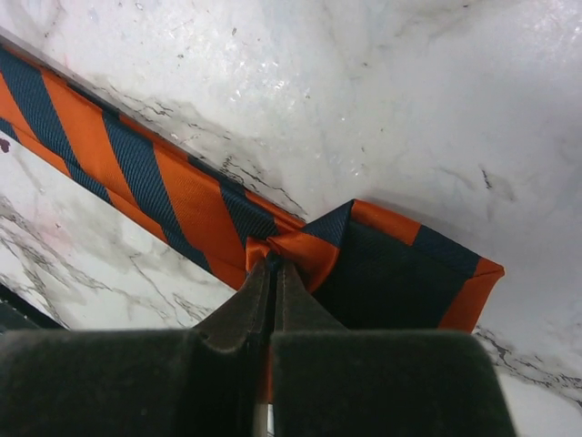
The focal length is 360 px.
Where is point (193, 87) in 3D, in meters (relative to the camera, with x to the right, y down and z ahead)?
(-0.037, -0.049, 0.132)

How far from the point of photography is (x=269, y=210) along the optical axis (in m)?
0.14

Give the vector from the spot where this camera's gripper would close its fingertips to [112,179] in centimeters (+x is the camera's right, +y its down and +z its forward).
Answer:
(-7.3, -3.7, 0.7)

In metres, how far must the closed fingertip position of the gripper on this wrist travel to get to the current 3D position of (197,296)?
0.07

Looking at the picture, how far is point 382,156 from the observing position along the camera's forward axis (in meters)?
0.12

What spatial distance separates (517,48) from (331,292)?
0.10 meters

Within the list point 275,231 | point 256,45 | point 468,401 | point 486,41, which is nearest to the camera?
point 468,401

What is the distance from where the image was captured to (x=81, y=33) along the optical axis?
13.8 centimetres

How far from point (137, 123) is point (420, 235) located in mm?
121

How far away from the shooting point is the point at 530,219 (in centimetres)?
11.1

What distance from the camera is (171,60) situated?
0.425 ft

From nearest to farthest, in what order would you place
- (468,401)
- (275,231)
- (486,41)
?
(468,401)
(486,41)
(275,231)

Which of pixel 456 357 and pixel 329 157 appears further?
pixel 329 157

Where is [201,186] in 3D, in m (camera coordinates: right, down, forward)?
(-0.037, -0.014, 0.143)

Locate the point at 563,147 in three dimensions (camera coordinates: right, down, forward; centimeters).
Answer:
(7.6, -2.1, 9.9)

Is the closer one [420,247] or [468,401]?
[468,401]

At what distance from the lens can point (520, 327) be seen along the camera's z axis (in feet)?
0.43

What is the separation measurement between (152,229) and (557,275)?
0.536ft

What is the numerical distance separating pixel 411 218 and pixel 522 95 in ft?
0.16

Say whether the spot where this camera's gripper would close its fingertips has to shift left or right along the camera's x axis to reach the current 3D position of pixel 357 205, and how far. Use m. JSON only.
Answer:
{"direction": "right", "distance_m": 0.029}

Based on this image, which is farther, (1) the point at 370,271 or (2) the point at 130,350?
(1) the point at 370,271

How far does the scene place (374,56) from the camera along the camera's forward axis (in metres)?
0.10

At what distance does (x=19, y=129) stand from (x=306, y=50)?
145 mm

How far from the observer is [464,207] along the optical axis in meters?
0.12

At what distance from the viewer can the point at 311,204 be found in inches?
5.41

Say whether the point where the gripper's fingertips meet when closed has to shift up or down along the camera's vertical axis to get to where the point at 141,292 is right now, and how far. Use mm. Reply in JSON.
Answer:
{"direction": "down", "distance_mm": 23}

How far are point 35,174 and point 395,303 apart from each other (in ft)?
0.64
